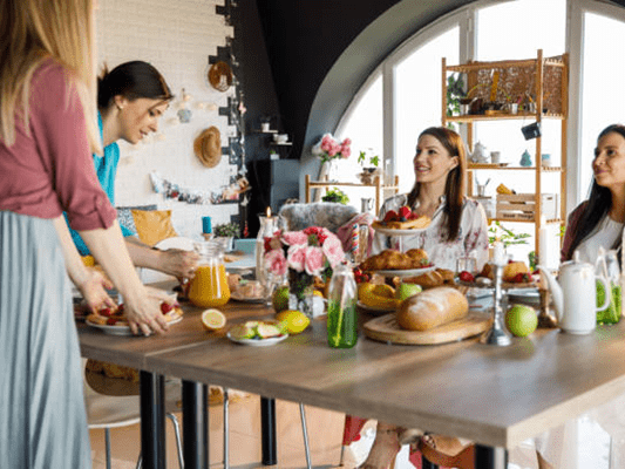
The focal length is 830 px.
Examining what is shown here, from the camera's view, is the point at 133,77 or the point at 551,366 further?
the point at 133,77

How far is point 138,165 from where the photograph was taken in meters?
6.64

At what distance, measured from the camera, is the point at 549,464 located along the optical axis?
245 centimetres

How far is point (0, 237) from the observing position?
174cm

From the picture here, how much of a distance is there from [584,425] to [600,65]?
12.0ft

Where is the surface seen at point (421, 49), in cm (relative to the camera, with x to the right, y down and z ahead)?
(96, -163, 734)

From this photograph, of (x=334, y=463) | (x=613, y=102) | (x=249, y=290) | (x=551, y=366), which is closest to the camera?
(x=551, y=366)

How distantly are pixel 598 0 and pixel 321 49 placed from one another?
246cm

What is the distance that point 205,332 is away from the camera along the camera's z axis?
2.04 metres

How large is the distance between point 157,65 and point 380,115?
2167mm

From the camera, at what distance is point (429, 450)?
2.41 meters

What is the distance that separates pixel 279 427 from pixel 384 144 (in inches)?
164

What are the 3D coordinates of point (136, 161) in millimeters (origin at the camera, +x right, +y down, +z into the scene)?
(-1395, -581, 6610)

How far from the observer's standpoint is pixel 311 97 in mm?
7609

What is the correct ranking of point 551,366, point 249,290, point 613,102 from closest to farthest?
1. point 551,366
2. point 249,290
3. point 613,102

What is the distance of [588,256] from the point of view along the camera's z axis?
3.03m

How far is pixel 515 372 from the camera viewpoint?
161cm

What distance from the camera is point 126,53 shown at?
256 inches

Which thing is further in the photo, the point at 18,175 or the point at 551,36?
the point at 551,36

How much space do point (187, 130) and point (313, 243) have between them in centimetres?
505

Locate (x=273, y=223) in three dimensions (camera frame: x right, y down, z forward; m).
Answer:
(-0.13, -0.04, 2.72)

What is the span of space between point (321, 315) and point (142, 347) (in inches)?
21.4
